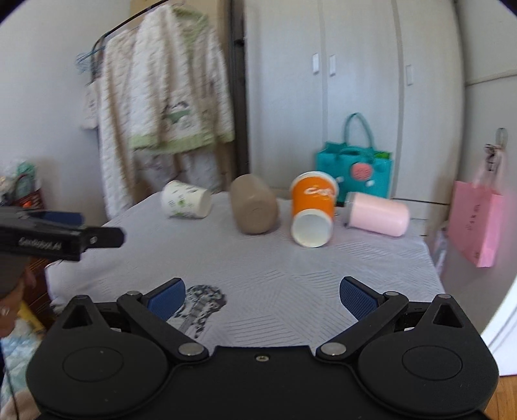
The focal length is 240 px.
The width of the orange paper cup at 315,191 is 65 mm.
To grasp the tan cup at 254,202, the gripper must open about 69 mm.
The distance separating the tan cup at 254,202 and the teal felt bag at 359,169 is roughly 604 mm.
